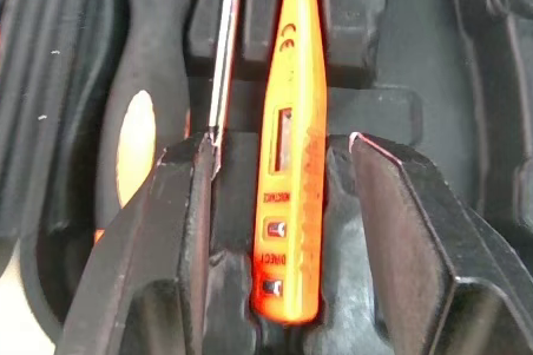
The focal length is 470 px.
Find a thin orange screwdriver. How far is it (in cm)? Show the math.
Position in the image: (293, 137)
Endpoints: (263, 117), (326, 120)
Size in pixels = sqrt((326 - 263)**2 + (120 - 117)**2) = 63 px
Physical size ~ 1.7 cm
Depth = focal length * physical size / size in pixels = 470 * 1.7 / 63 = 12.7 cm
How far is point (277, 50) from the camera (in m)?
0.133
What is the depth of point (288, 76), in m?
0.128
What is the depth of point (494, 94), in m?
0.139
